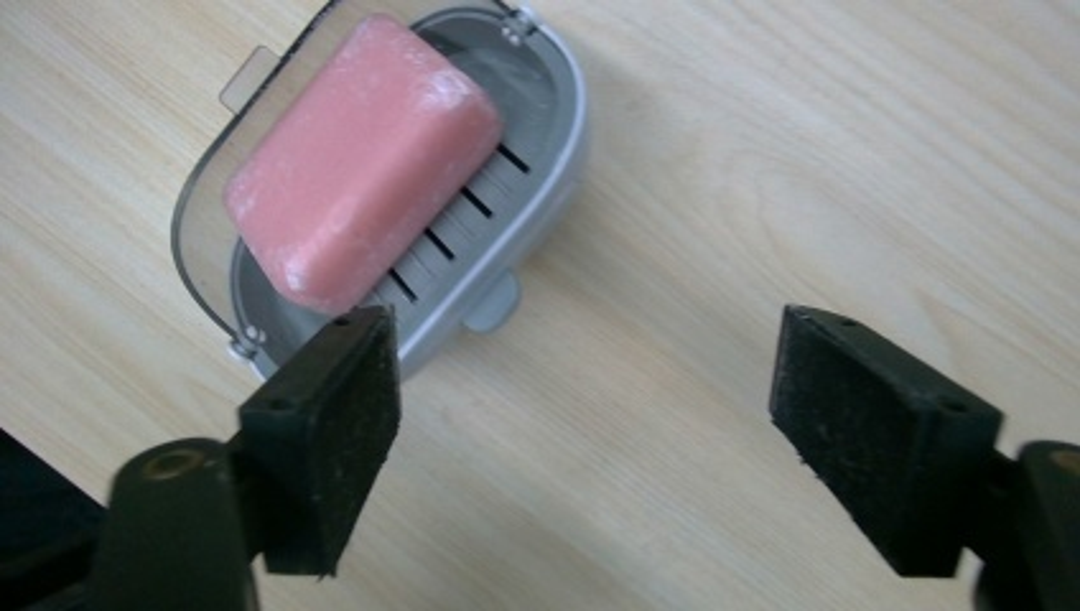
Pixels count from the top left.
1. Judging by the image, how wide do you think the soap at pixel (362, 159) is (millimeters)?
50 mm
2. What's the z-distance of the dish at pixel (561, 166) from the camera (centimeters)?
15.7 cm
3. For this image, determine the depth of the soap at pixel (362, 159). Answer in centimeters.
14.5 cm
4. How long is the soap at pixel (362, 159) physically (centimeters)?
7.5 cm
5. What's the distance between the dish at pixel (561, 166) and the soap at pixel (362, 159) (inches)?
2.1 in
